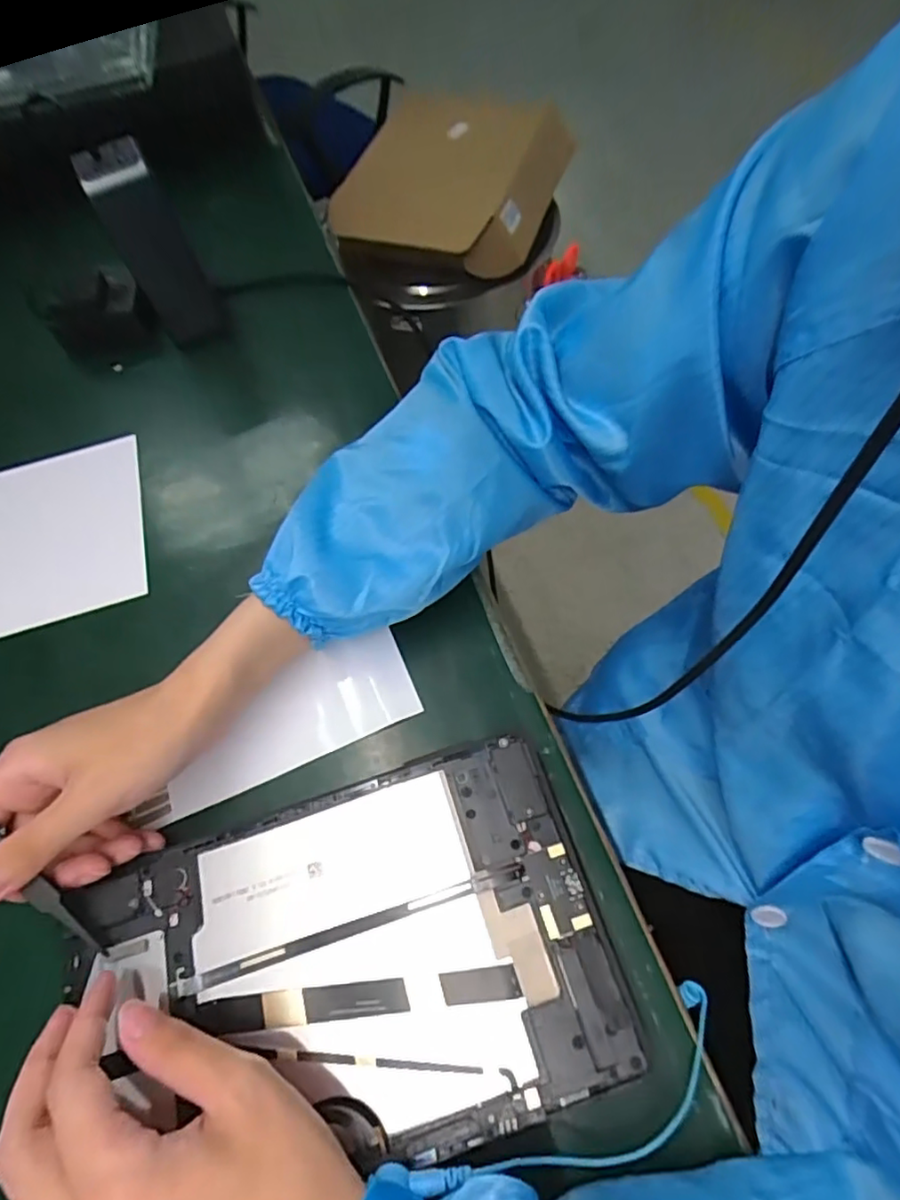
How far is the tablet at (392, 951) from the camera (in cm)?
26.1
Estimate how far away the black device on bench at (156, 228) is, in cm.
45.4
